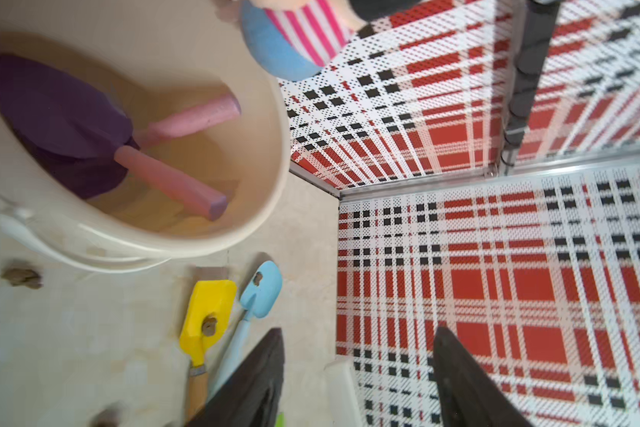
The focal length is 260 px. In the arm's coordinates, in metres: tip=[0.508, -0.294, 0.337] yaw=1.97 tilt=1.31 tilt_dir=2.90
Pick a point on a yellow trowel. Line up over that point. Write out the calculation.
Yellow trowel: at (213, 294)
Spot straight below the gripper: (10, 328)
Gap right in the picture ≈ 0.169 m
Gap up in the picture ≈ 0.035 m
Picture right, in the arm's axes = (cos(yaw), sin(yaw)) = (cos(1.97), sin(1.97)) = (-0.389, 0.921)
Picture up, in the arm's axes = (-sin(yaw), cos(yaw)) = (-0.921, -0.389)
Move = gap right * picture right + gap up * picture up = 0.169 * (-0.389, 0.921) + 0.035 * (-0.921, -0.389) = (-0.098, 0.142) m
Target = tip + move = (0.508, -0.294) + (-0.098, 0.142) = (0.410, -0.152) m
Distance to move = sqrt((-0.098)^2 + 0.142^2) = 0.173 m
Lined up already (within 0.02 m)? 0.173 >= 0.02, so no
